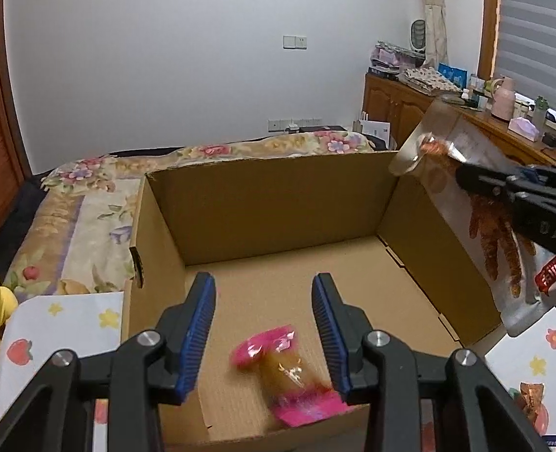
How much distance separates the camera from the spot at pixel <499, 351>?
Around 24.6 cm.
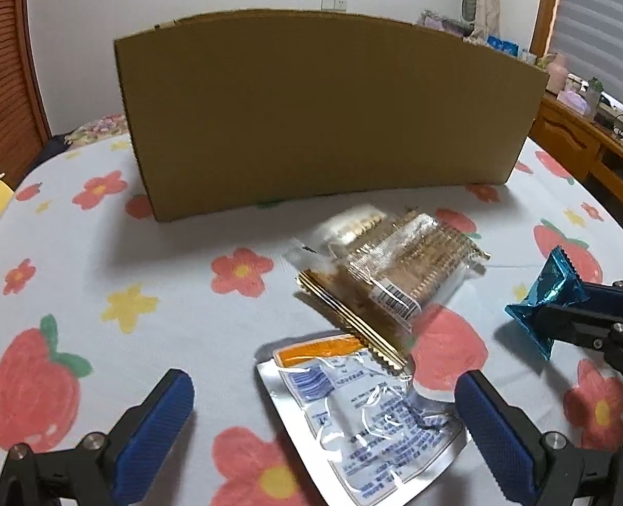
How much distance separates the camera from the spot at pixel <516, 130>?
Around 21.4 cm.
